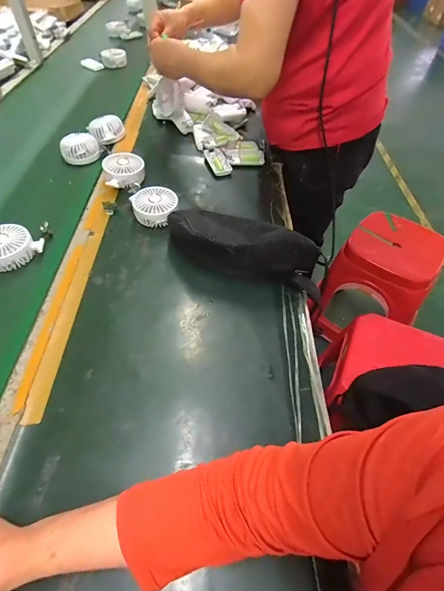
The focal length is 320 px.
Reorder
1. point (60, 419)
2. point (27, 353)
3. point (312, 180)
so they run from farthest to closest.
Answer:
point (312, 180)
point (27, 353)
point (60, 419)

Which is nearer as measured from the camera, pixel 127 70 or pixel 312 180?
pixel 312 180

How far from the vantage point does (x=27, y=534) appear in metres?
0.303

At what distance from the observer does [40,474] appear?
0.377m

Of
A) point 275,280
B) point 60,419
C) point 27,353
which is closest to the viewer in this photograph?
point 60,419

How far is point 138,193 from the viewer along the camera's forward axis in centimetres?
62.9

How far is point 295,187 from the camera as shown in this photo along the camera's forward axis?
826 millimetres

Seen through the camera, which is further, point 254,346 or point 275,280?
point 275,280

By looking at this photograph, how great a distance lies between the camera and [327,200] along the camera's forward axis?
2.590ft

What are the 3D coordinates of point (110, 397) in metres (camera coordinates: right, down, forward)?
(-0.151, 0.138, 0.434)

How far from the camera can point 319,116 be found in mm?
654

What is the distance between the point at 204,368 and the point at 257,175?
1.637 ft

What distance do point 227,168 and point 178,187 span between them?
12.4cm

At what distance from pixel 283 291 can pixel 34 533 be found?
1.486 ft

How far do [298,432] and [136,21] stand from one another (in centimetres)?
172.6

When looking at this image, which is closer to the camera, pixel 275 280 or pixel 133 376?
pixel 133 376

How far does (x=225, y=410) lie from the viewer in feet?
1.452

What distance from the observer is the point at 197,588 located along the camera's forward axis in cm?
33.7

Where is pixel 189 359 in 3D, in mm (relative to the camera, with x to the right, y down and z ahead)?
(-49, 96, 480)

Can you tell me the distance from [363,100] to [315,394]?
0.589 meters

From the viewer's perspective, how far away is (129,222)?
0.642m

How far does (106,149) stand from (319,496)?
835 millimetres

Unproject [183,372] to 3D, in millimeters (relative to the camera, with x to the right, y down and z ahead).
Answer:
(-56, 112, 469)
